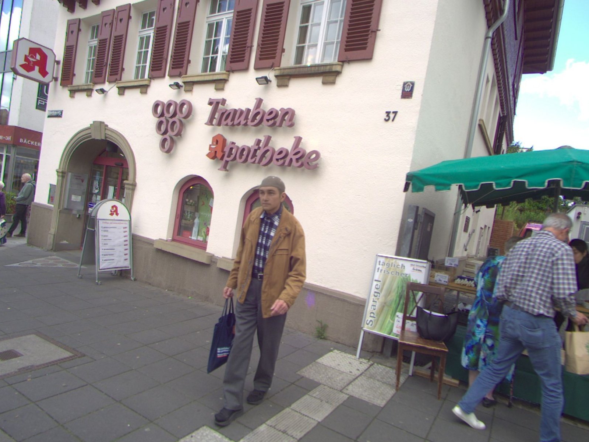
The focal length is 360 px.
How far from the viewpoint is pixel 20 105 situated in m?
16.1

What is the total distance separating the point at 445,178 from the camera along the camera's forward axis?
10.8 feet

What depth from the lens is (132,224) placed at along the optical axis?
23.1 ft

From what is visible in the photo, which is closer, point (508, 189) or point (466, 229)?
point (508, 189)

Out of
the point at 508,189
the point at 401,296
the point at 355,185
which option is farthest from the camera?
the point at 355,185

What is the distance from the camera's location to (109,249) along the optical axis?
257 inches

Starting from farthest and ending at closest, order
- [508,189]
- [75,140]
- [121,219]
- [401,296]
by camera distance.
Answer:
[75,140]
[121,219]
[401,296]
[508,189]

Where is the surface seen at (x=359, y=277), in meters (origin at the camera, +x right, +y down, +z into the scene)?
(0.83, 0.69, 4.56)

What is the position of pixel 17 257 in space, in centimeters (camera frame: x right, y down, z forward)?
(-577, 73, 761)

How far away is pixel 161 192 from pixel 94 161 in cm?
349

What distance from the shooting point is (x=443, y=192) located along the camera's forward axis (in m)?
3.25

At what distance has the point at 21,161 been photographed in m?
17.1

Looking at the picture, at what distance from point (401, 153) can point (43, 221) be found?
886 centimetres

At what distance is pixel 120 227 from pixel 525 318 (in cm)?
641

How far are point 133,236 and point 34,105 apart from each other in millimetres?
13829

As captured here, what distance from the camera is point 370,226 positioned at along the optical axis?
453 cm

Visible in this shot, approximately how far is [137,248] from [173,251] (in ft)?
3.78

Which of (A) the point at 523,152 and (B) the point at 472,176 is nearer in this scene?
(B) the point at 472,176

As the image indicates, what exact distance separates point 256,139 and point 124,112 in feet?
11.8

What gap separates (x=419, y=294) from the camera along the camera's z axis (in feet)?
13.0

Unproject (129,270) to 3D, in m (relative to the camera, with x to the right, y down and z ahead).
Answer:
(-3.17, 0.92, 6.99)

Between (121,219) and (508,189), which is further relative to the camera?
(121,219)

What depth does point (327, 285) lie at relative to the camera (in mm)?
4821
